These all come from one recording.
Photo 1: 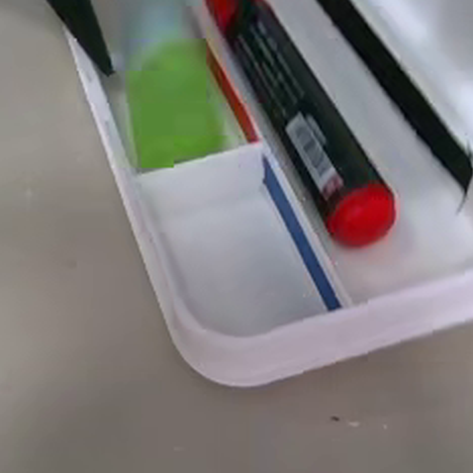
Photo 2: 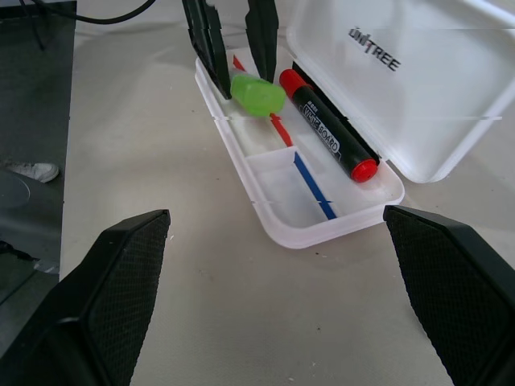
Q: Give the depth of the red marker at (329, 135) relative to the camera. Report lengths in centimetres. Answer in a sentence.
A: That's 23.4 cm.
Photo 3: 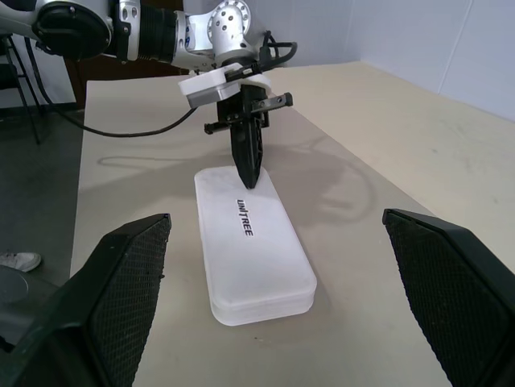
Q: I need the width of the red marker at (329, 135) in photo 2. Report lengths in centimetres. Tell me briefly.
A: Maybe 1.8 cm.
